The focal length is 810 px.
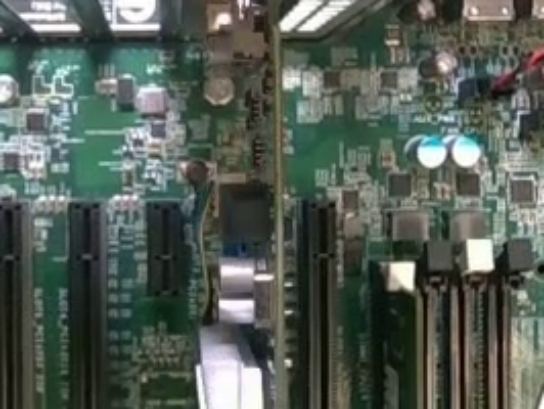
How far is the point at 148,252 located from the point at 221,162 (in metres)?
0.032

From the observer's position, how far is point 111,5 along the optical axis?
0.209 meters

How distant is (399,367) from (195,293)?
5.6 cm

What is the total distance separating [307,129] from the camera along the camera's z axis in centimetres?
22.3

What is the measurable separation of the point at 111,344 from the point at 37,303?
0.023m

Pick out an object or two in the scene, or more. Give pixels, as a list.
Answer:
- gpu (234,246)

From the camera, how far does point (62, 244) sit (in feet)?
0.708

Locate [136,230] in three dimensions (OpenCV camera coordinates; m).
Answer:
(-0.037, 0.007, 0.218)

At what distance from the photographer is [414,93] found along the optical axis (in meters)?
0.226

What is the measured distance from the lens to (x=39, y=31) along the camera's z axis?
7.95 inches

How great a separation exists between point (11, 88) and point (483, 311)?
5.57 inches

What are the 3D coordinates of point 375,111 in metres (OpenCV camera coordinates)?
(0.028, -0.026, 0.225)

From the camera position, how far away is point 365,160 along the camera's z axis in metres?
0.225

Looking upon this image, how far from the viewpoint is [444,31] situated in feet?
0.737

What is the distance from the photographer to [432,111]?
22.7 cm
